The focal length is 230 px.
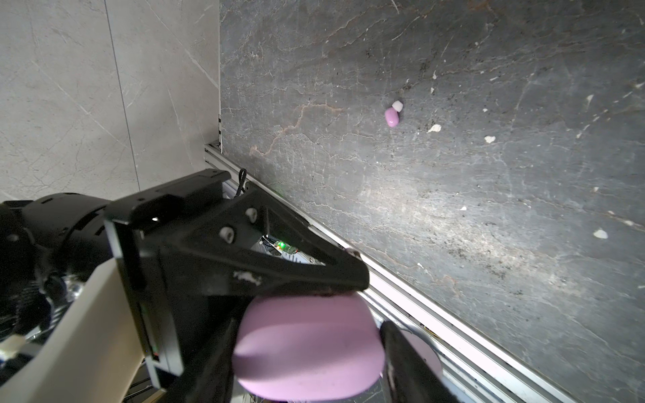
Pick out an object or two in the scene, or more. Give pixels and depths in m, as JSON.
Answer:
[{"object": "pink earbud", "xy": [391, 117], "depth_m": 0.272}]

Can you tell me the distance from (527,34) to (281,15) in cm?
32.5

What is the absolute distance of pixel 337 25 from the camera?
12.00 inches

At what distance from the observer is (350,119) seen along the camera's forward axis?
324 mm

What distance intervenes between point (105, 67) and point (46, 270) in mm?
505

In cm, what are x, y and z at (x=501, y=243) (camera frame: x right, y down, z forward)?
(20.4, 4.1, 23.8)

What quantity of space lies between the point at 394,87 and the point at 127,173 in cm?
61.2

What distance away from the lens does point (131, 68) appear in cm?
47.4

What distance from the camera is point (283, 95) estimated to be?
40.3cm

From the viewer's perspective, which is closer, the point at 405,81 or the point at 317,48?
the point at 405,81

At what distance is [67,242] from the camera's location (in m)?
0.123

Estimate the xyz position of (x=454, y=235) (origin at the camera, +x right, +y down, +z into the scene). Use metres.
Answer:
(0.173, 0.038, 0.267)

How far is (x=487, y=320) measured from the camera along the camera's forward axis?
10.40 inches

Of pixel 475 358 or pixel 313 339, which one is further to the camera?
pixel 475 358

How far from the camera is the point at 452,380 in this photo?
1.015 feet

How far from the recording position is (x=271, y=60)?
402 millimetres

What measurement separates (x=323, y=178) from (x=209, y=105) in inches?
16.95

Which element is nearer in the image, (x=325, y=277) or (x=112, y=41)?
(x=325, y=277)
